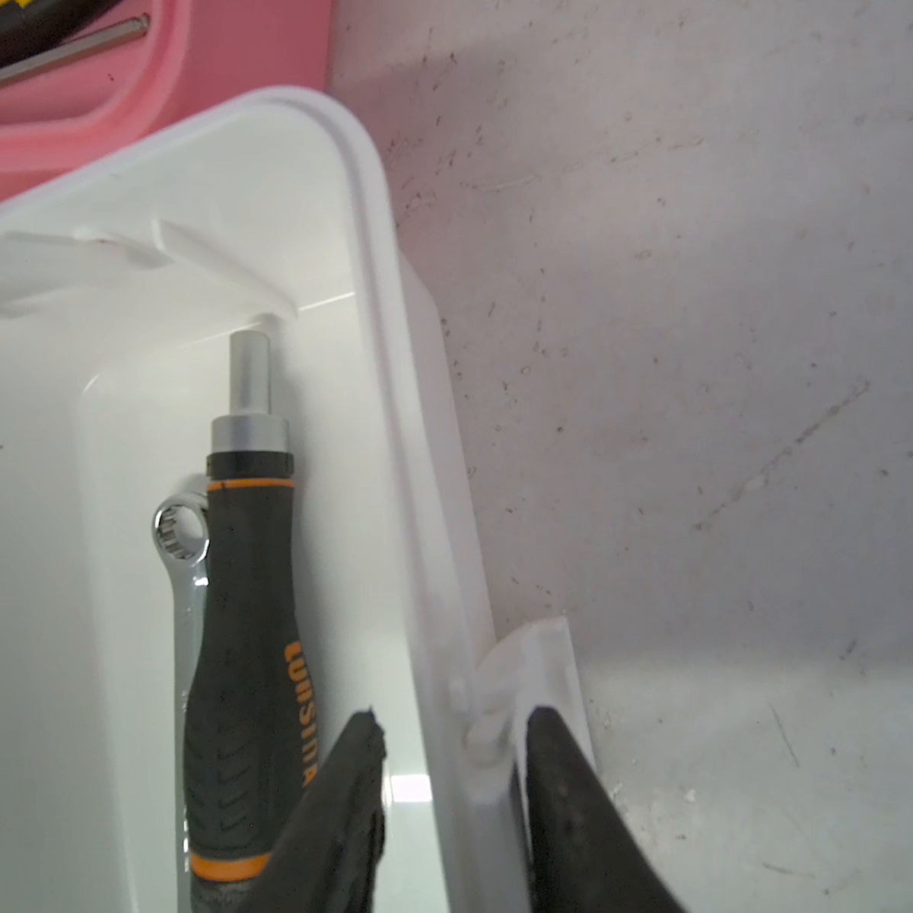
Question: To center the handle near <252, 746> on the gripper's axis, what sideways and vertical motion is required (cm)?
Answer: 5.3 to the left; 4.0 down

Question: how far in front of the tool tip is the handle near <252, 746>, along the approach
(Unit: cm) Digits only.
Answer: 2.6

